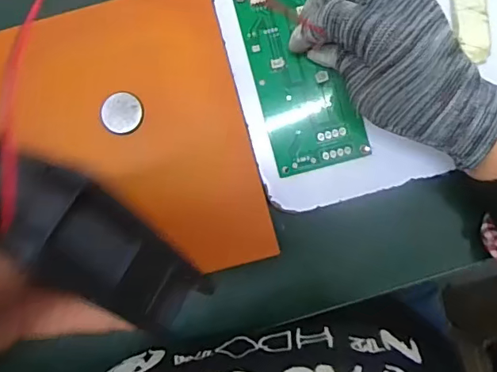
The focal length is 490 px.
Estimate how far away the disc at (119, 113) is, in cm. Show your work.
Opposite edges: (99, 113), (143, 113)
Actual size ≈ 3.0 cm
Size in the image = 143 − 99 = 44 px
Depth = focal length × actual size ÷ size in the image = 490 × 3.0 ÷ 44 = 33.4 cm
